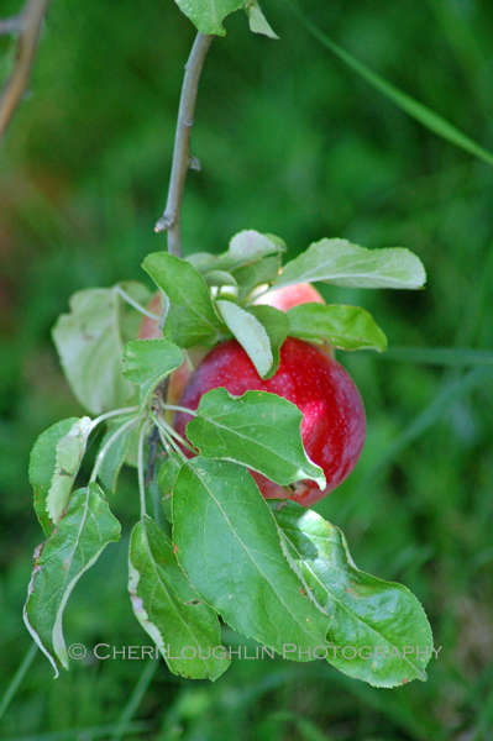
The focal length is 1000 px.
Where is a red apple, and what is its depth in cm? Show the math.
Location: (304, 392)
Edge pixels: (208, 355), (358, 451)
Apparent size = √((358 - 208)² + (451 - 355)²) = 178 px
Physical size ≈ 7.2 cm
Depth = focal length × physical size / apparent size = 1000 × 7.2 / 178 = 40.4 cm
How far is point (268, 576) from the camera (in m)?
0.34
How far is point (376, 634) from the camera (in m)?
0.35
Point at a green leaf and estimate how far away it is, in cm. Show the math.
Location: (242, 558)
Edge pixels: (185, 464), (304, 660)
Apparent size = √((304 - 185)² + (660 - 464)²) = 229 px
Physical size ≈ 7.8 cm
Depth = focal length × physical size / apparent size = 1000 × 7.8 / 229 = 34.1 cm
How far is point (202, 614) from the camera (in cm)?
36.2
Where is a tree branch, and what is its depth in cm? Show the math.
Location: (183, 147)
Edge pixels: (168, 251), (200, 33)
Apparent size = √((200 - 168)² + (251 - 33)²) = 220 px
Physical size ≈ 8.3 cm
Depth = focal length × physical size / apparent size = 1000 × 8.3 / 220 = 37.7 cm
